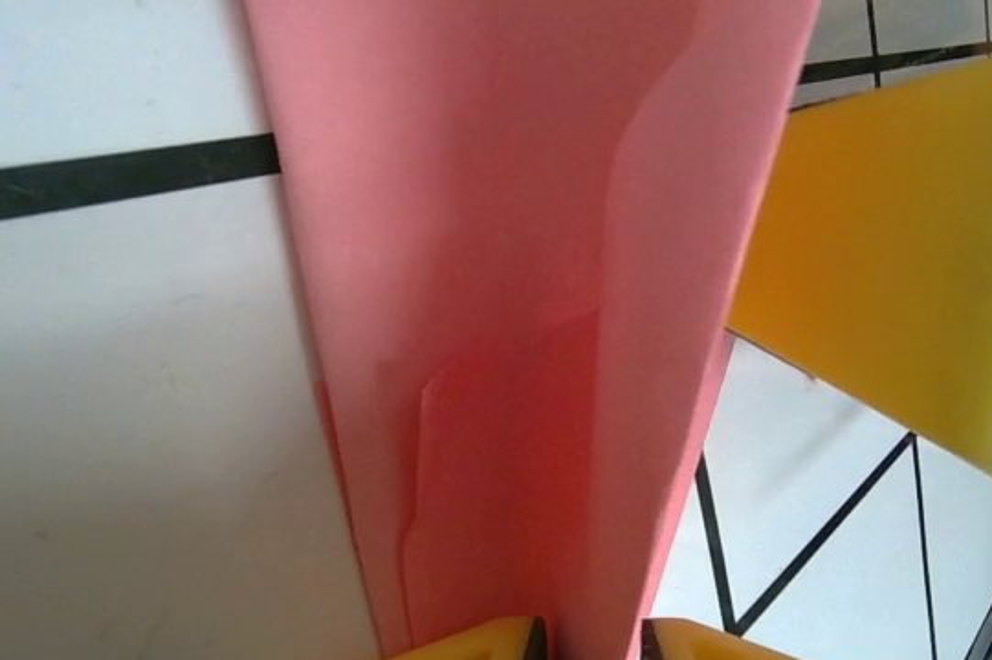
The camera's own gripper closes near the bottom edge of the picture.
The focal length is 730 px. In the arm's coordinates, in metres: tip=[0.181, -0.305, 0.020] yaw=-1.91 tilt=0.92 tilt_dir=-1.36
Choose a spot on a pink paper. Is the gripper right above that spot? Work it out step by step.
Pink paper: at (527, 129)
Spot straight below the gripper: (594, 649)
Gap right in the image ≈ -0.008 m
Gap up in the image ≈ 0.065 m
Image right, in the arm's axes = (cos(yaw), sin(yaw)) = (cos(-1.91), sin(-1.91)) = (-0.333, -0.943)
Image up, in the arm's axes = (-sin(yaw), cos(yaw)) = (0.943, -0.333)
Move = gap right · image right + gap up · image up = -0.008 · (-0.333, -0.943) + 0.065 · (0.943, -0.333) = (0.064, -0.014) m
Goal = tip + move = (0.181, -0.305) + (0.064, -0.014) = (0.245, -0.319) m
Distance to move = √(0.064² + (-0.014)²) = 0.066 m
Lined up (within 0.02 m)? 0.066 ≥ 0.02, so no
